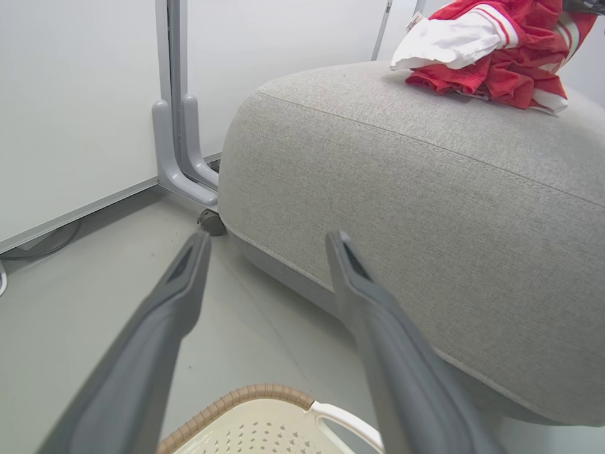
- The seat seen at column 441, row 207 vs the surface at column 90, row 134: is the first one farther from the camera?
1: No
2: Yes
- 1
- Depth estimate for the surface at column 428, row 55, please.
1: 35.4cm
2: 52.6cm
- 1
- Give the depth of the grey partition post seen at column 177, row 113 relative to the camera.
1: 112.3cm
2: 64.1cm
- 2
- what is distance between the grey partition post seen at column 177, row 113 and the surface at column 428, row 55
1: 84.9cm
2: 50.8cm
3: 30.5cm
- 2
